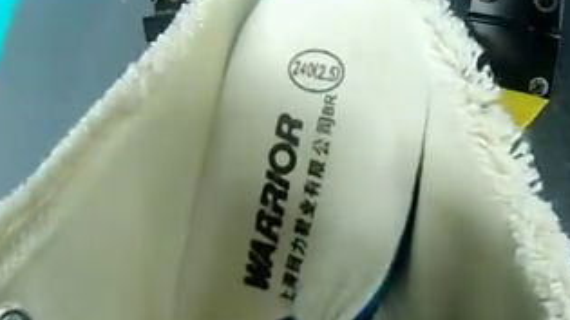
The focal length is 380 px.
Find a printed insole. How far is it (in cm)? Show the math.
Position in the image: (317, 132)
Edges: (194, 213), (391, 261)
Apparent size = √((391 - 194)² + (261 - 213)²) = 203 px
Real size ≈ 5.1 cm
Distance = focal length × real size / apparent size = 380 × 5.1 / 203 = 9.5 cm
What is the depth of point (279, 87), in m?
0.094
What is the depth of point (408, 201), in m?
0.088
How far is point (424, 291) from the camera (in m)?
0.087
